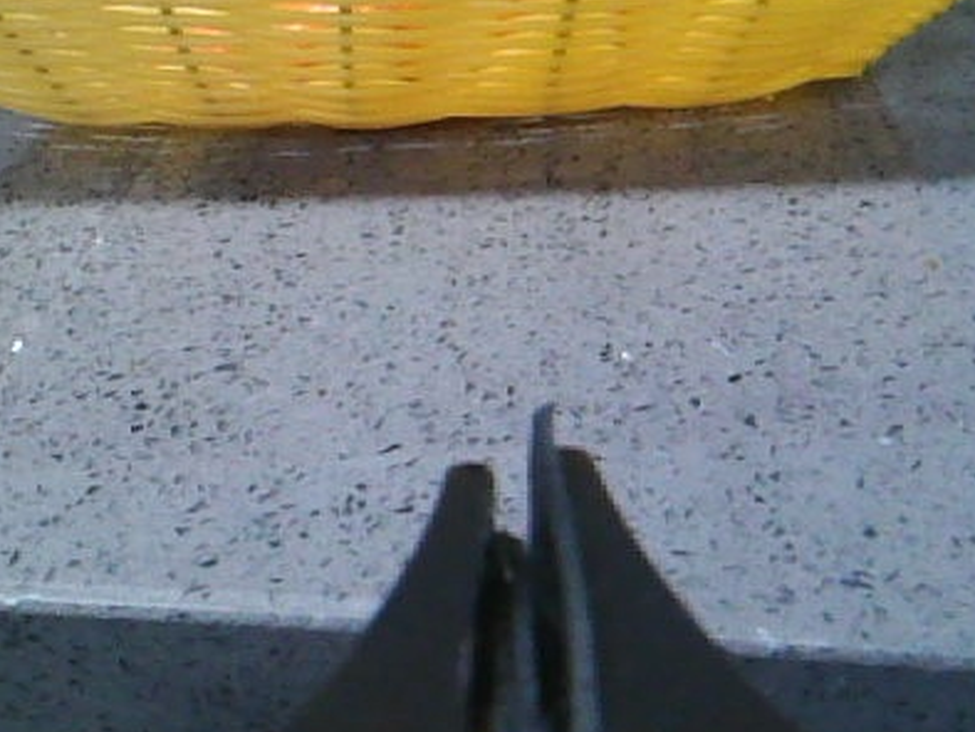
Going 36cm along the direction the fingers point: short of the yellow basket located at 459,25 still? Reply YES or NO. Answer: NO.
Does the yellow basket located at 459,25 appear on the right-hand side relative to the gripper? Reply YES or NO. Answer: NO.
